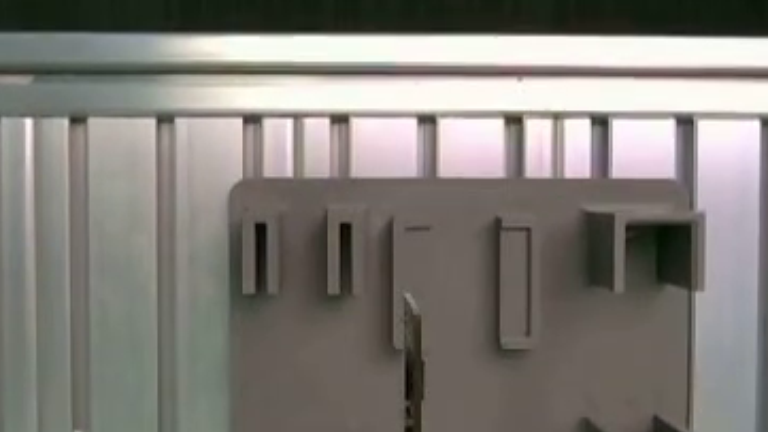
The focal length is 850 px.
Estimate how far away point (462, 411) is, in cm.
38.0
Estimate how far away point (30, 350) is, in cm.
38.2
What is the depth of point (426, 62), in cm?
38.2
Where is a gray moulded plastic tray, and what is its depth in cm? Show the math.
Position in the image: (554, 288)
Edges: (232, 418), (686, 418)
Span in pixels = 686 − 232 = 454 px
Actual span ≈ 20.5 cm
Distance from the camera = focal length × actual span / span in pixels = 850 × 20.5 / 454 = 38.4 cm
